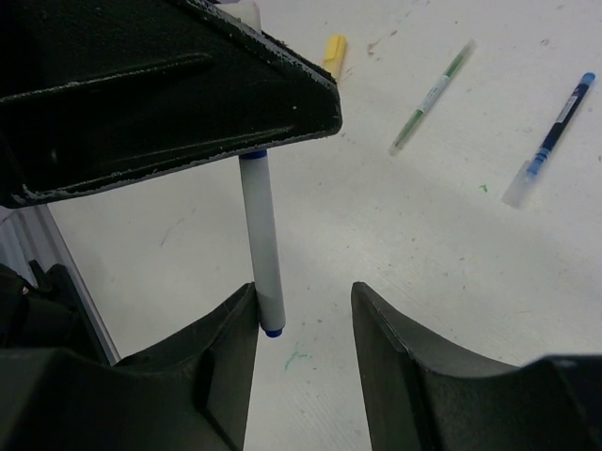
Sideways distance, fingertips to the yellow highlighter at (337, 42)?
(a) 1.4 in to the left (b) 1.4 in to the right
b
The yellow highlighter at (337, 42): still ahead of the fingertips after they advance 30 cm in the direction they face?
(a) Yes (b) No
a
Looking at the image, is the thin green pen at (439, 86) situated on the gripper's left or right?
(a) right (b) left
a
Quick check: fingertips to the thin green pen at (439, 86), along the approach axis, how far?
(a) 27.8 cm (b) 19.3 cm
a
